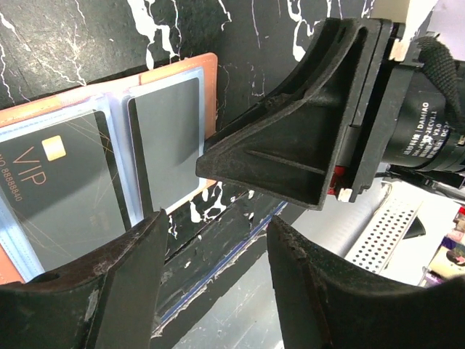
- From the camera's view, which side of the black card at pixel x=52, y=166 faces away from the dark card at pixel x=164, y=110, right or left, so a sideways reach there won't hit the dark card at pixel x=164, y=110?
= left
- If the picture loses rows of pixels from its bottom, does the dark card at pixel x=164, y=110 outlast the black card at pixel x=52, y=166?
= yes
- If the black card at pixel x=52, y=166 had been mistakenly moved to exactly where the dark card at pixel x=164, y=110 is, which way would it need to go back in the image, right or left?
= left
